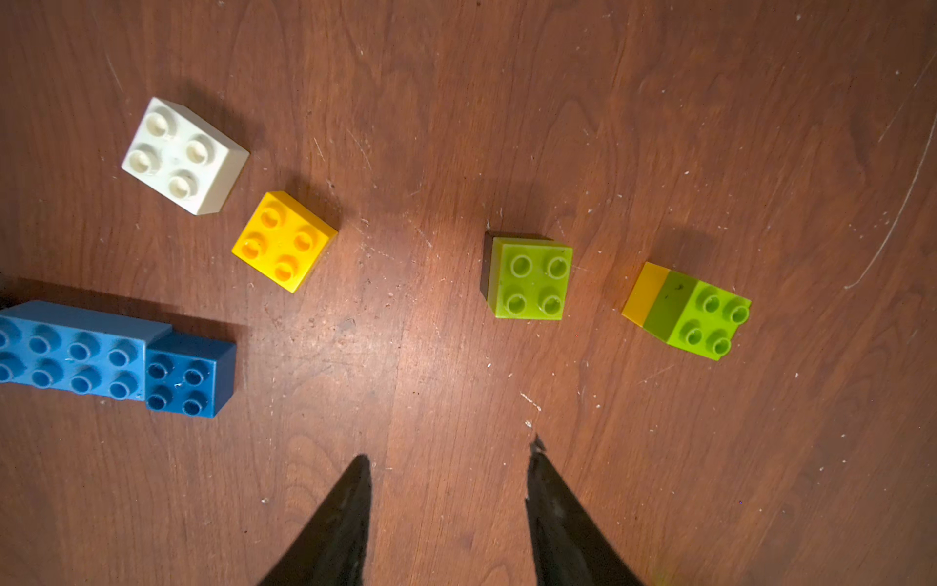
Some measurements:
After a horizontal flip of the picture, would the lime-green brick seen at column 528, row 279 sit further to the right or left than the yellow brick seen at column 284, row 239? left
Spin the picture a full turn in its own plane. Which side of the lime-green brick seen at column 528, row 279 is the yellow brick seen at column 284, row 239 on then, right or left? left
